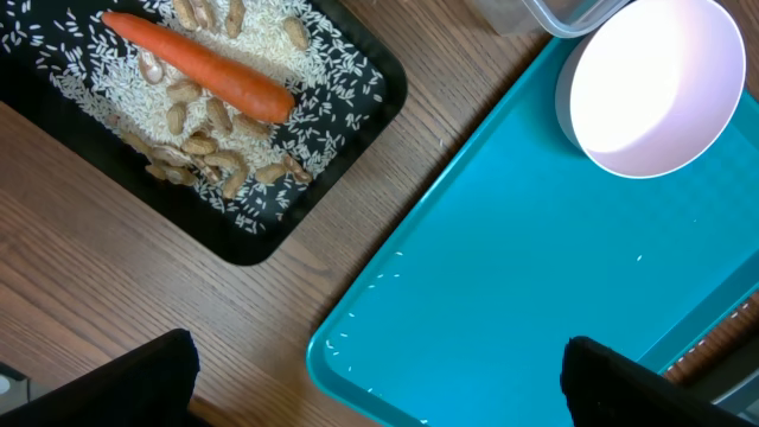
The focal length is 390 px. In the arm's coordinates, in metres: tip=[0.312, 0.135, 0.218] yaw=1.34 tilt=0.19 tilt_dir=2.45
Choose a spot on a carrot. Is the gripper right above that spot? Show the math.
Carrot: pixel (254, 94)
Where the gripper would land: (356, 176)
Gap right in the image ≈ -0.068 m
Gap up in the image ≈ 0.063 m
Image right, in the arm's axes = (cos(yaw), sin(yaw)) = (cos(1.34), sin(1.34)) = (0.229, 0.973)
Image up, in the arm's axes = (-sin(yaw), cos(yaw)) = (-0.973, 0.229)
Move = gap right × image right + gap up × image up = -0.068 × (0.229, 0.973) + 0.063 × (-0.973, 0.229) = (-0.077, -0.052) m
New position = tip + move = (0.312, 0.135) + (-0.077, -0.052) = (0.235, 0.083) m
Distance to move = √((-0.077)² + (-0.052)²) = 0.093 m
Lined up (within 0.02 m)? 0.093 ≥ 0.02, so no
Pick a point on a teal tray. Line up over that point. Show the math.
Teal tray: pixel (547, 250)
Where the gripper would land: (356, 176)
Gap right in the image ≈ 0.167 m
Gap up in the image ≈ -0.065 m
Image right, in the arm's axes = (cos(yaw), sin(yaw)) = (cos(1.34), sin(1.34)) = (0.229, 0.973)
Image up, in the arm's axes = (-sin(yaw), cos(yaw)) = (-0.973, 0.229)
Move = gap right × image right + gap up × image up = 0.167 × (0.229, 0.973) + (-0.065) × (-0.973, 0.229) = (0.101, 0.148) m
New position = tip + move = (0.312, 0.135) + (0.101, 0.148) = (0.413, 0.283) m
Distance to move = √(0.101² + 0.148²) = 0.179 m
Lined up before the move (within 0.02 m)? 0.179 ≥ 0.02, so no
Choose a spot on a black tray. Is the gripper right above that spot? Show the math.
Black tray: pixel (30, 94)
Where the gripper would land: (356, 176)
Gap right in the image ≈ -0.223 m
Gap up in the image ≈ 0.062 m
Image right, in the arm's axes = (cos(yaw), sin(yaw)) = (cos(1.34), sin(1.34)) = (0.229, 0.973)
Image up, in the arm's axes = (-sin(yaw), cos(yaw)) = (-0.973, 0.229)
Move = gap right × image right + gap up × image up = -0.223 × (0.229, 0.973) + 0.062 × (-0.973, 0.229) = (-0.111, -0.203) m
New position = tip + move = (0.312, 0.135) + (-0.111, -0.203) = (0.201, -0.068) m
Distance to move = √((-0.111)² + (-0.203)²) = 0.231 m
Lined up (within 0.02 m)? 0.231 ≥ 0.02, so no
